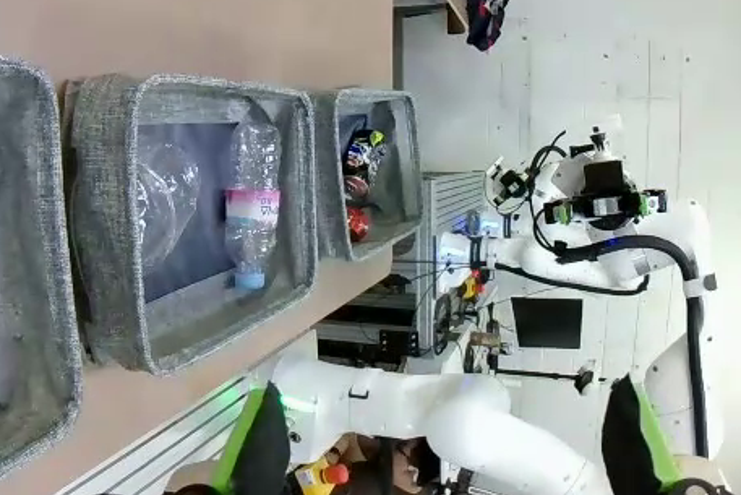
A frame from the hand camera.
The bottle @ (253,193) measures 6 cm across.
From one end to the other, the bottle @ (253,193) is roughly 18 cm.
The distance between the lens and the bottle @ (253,193) is 61 cm.
